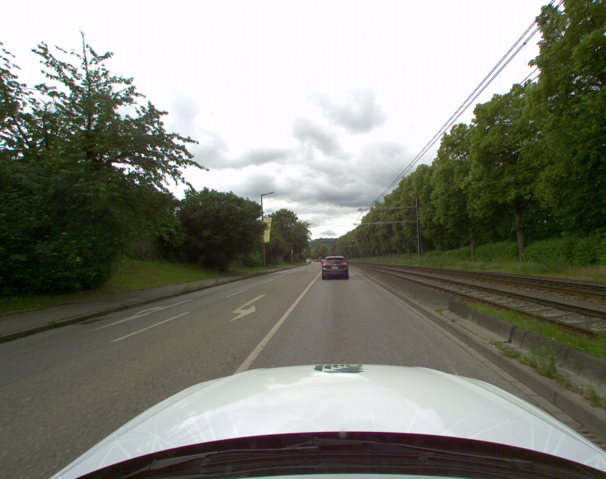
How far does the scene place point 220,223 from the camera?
91.5 ft

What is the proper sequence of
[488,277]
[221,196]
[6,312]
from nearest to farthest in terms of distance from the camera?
1. [6,312]
2. [488,277]
3. [221,196]

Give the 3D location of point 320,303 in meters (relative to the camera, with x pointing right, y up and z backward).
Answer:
(0.59, -2.01, -9.24)

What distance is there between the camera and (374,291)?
1165cm

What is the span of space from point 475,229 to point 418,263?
805 centimetres

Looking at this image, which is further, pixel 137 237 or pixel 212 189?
pixel 212 189

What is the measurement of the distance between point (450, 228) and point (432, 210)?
3.11 m

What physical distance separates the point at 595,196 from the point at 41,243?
83.2 feet

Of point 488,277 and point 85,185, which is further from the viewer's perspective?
point 488,277

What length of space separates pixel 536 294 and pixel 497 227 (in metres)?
19.0

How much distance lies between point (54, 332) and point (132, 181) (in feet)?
19.1

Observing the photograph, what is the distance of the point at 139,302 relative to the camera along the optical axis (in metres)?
11.9

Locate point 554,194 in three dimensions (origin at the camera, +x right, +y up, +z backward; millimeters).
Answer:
(13810, 2448, -14920)

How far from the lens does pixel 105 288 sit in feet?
48.0

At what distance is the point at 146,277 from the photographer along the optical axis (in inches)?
745

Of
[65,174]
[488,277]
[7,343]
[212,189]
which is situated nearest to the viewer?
[7,343]

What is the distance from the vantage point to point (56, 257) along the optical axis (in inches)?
470

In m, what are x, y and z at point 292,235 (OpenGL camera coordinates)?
(-2.31, 0.80, -77.14)

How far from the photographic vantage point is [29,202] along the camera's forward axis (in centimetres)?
1313

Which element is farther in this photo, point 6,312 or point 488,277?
point 488,277

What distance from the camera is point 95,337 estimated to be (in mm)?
6655

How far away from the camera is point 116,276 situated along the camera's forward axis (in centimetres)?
1513

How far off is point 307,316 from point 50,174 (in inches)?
486
